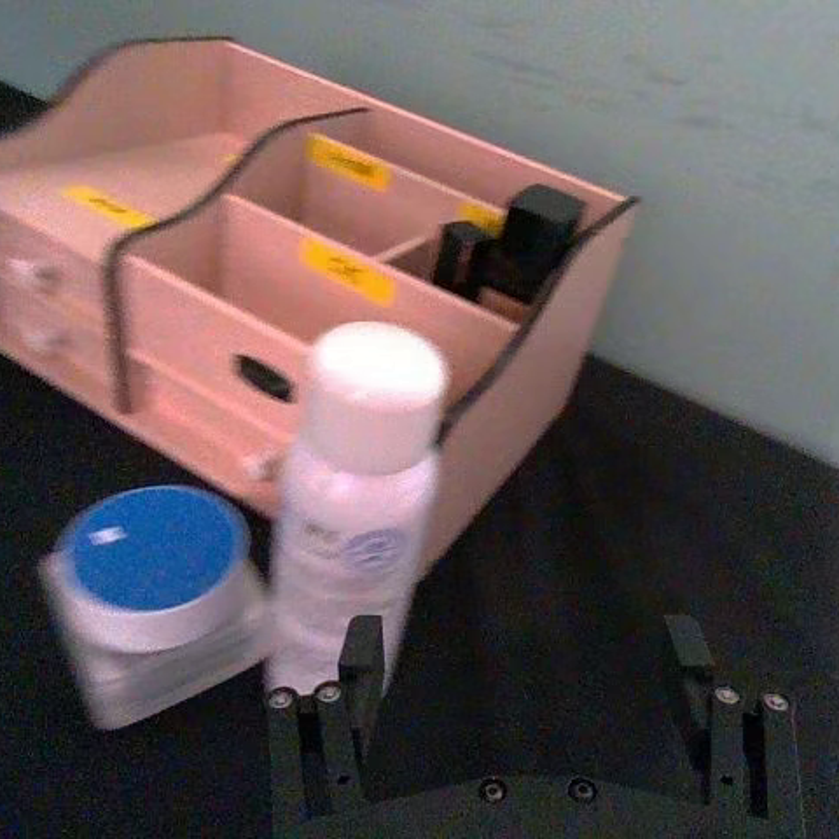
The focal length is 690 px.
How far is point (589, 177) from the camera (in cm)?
45.2
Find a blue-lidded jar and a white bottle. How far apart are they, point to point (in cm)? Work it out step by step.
Blue-lidded jar: at (154, 596), depth ≈ 21.3 cm
White bottle: at (352, 507), depth ≈ 18.0 cm
Difference in the image plane ≈ 7.6 cm
Depth difference = 21.3 - 18.0 = 3.3 cm
Straight-line distance = √(difference in the image plane² + depth difference²) = √(7.6² + 3.3²) = 8.3 cm
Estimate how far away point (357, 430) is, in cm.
16.7
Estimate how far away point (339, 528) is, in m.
0.183
